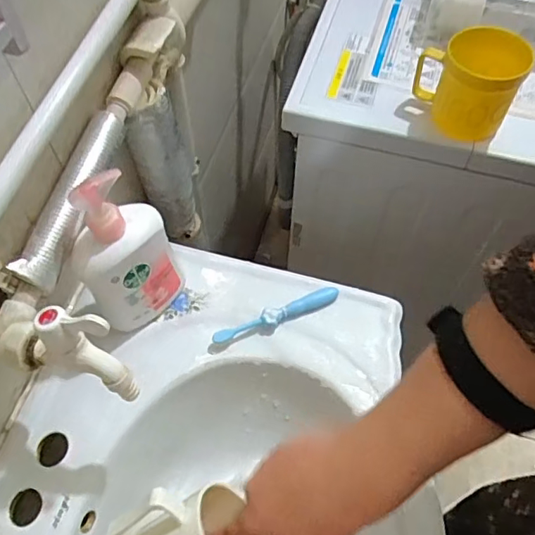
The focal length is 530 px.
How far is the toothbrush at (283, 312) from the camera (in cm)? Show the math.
Edge pixels: (212, 340), (339, 293)
Actual size across the line of sight ≈ 14.3 cm
Apparent size = √((339 - 212)² + (340 - 293)²) = 135 px
Depth = focal length × actual size / apparent size = 530 × 14.3 / 135 = 56.1 cm
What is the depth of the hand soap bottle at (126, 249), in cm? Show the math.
Edge pixels: (77, 185), (162, 313)
Actual size across the line of sight ≈ 14.6 cm
Apparent size = √((162 - 77)² + (313 - 185)²) = 154 px
Depth = focal length × actual size / apparent size = 530 × 14.6 / 154 = 50.2 cm
